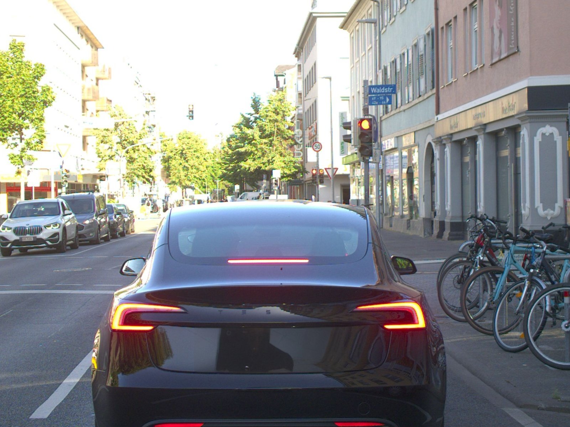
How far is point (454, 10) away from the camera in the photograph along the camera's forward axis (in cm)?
3835

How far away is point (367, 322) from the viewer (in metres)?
5.73

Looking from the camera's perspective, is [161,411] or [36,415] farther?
[36,415]

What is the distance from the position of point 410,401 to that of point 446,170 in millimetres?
33798

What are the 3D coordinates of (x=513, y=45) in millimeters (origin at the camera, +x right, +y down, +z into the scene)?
(5591, -4082, 29885)

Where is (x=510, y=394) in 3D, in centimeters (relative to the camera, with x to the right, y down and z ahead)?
(168, 135, 916)

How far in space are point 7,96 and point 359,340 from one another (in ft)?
130

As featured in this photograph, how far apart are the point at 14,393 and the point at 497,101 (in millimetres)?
24056

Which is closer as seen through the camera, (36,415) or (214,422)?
(214,422)

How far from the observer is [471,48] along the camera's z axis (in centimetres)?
3573

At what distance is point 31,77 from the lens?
4478 centimetres

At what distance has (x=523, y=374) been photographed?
33.0ft

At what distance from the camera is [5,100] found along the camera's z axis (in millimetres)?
43885

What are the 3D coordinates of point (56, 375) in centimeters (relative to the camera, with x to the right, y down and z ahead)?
(-190, 134, 1015)

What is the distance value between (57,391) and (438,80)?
3400 cm

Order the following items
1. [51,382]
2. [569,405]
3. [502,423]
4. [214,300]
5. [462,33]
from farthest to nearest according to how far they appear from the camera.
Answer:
[462,33] → [51,382] → [569,405] → [502,423] → [214,300]

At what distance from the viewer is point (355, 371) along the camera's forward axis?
5.62 meters

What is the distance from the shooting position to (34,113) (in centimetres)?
5325

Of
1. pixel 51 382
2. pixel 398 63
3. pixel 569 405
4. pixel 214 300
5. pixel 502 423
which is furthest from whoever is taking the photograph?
pixel 398 63

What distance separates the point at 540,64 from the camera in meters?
27.5

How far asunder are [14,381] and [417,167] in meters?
45.2

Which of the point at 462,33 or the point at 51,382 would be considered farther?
the point at 462,33

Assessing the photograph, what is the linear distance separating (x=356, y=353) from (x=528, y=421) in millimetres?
2859
